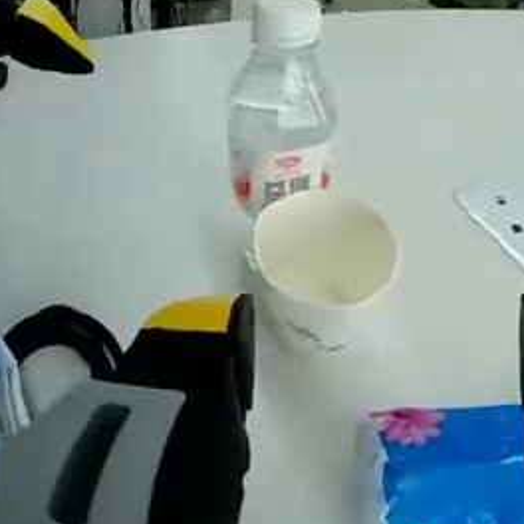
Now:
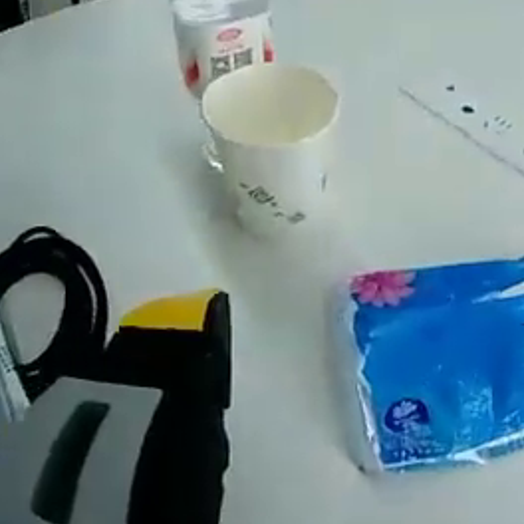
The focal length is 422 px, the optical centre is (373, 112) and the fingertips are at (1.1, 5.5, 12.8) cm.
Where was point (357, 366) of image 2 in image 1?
[380, 512]
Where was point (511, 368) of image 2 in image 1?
[516, 509]
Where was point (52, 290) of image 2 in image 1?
[74, 364]
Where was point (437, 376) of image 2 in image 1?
[449, 517]
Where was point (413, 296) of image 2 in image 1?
[439, 437]
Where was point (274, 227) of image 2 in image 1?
[313, 351]
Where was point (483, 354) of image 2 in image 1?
[495, 497]
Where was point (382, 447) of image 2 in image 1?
out of view
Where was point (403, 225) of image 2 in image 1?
[440, 357]
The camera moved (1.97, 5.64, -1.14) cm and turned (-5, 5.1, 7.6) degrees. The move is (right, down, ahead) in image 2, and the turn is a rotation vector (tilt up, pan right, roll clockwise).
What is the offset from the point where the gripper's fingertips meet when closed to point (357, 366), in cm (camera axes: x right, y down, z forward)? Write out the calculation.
Match in image 1: (380, 512)
Lens distortion: too large to triangulate
Estimated depth ≈ 16.5 cm
Right of the camera ≈ -0.7 cm
Down from the camera ≈ 11.4 cm
From the fingertips = (right, down, depth) - fingertips = (-0.7, 11.4, 16.5) - (1.1, 5.5, 12.8) = (-1.8, 5.9, 3.7) cm
Between the fingers? no
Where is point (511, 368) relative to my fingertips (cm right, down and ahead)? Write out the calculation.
Match in image 1: (516, 509)
Lens distortion: too large to triangulate
Estimated depth ≈ 15.8 cm
Right of the camera ≈ 6.2 cm
Down from the camera ≈ 11.6 cm
From the fingertips = (right, down, depth) - fingertips = (6.2, 11.6, 15.8) - (1.1, 5.5, 12.8) = (5.1, 6.1, 3.0) cm
Between the fingers? no
